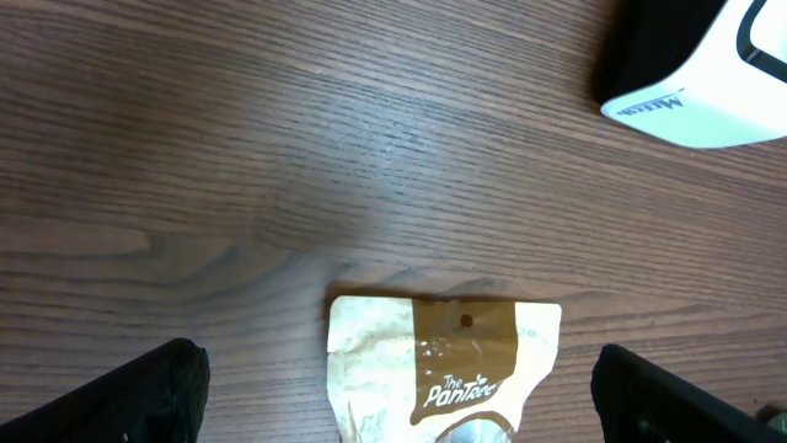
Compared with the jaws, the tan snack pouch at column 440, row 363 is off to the right.
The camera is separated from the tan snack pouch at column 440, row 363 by 0.206 m.
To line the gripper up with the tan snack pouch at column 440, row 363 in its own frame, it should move 0.024 m right and 0.084 m down.
